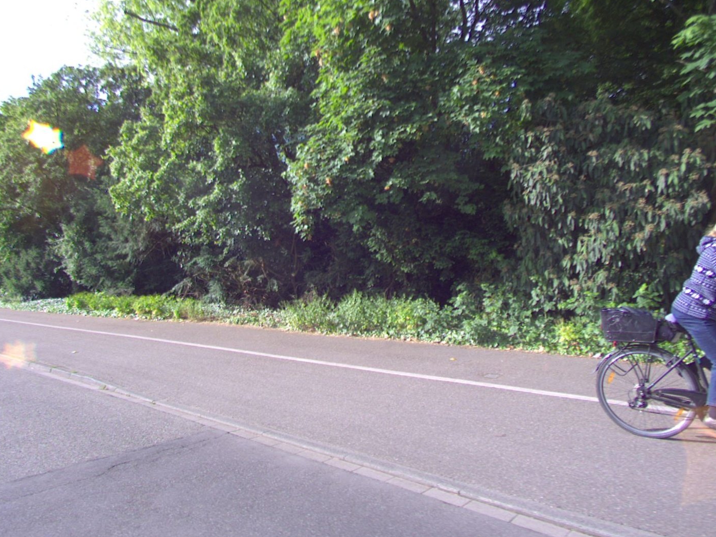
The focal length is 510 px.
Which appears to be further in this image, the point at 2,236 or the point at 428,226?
the point at 2,236

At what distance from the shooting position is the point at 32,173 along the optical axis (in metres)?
18.5

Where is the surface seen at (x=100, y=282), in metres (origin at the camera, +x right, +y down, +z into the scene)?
(-9.71, 0.51, 18.51)

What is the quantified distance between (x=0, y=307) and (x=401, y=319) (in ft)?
71.9

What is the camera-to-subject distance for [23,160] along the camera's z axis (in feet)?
70.4

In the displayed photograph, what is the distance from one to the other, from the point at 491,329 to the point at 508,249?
4.83 feet

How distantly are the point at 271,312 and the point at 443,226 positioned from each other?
232 inches

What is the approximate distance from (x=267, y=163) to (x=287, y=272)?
2990mm

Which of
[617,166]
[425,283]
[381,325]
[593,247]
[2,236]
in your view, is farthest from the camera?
[2,236]

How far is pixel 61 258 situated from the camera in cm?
2072

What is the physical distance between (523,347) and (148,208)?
9.32 metres

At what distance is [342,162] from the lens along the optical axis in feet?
28.3

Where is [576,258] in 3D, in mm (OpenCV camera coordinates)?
(3377, -150, 8242)

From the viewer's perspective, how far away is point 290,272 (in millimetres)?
13554

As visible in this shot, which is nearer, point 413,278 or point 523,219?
point 523,219

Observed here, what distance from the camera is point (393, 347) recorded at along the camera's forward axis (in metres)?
8.90

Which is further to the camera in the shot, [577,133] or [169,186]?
[169,186]

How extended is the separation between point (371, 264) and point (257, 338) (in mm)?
3205

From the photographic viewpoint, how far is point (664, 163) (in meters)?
7.45

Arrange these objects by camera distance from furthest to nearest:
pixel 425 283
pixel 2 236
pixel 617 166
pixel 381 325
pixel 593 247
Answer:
1. pixel 2 236
2. pixel 425 283
3. pixel 381 325
4. pixel 593 247
5. pixel 617 166

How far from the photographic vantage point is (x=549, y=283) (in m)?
8.43

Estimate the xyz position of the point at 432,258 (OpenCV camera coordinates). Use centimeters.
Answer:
(140, -18, 990)

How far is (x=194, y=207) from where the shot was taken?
12.7 m
